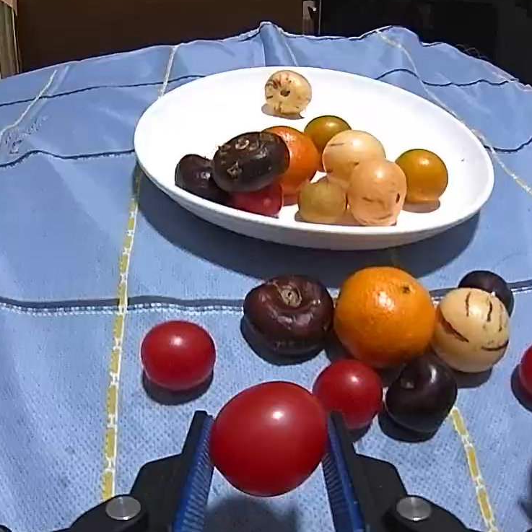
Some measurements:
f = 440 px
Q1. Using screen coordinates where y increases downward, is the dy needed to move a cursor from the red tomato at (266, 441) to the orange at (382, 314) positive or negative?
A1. negative

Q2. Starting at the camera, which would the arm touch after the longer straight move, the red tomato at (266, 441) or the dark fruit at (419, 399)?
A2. the dark fruit

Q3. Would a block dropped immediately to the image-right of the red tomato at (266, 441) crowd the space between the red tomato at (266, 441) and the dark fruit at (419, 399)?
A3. yes

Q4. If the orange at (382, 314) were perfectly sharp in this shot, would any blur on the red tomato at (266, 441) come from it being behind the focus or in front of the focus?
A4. in front of the focus

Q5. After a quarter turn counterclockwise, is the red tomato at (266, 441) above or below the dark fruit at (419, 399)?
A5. below

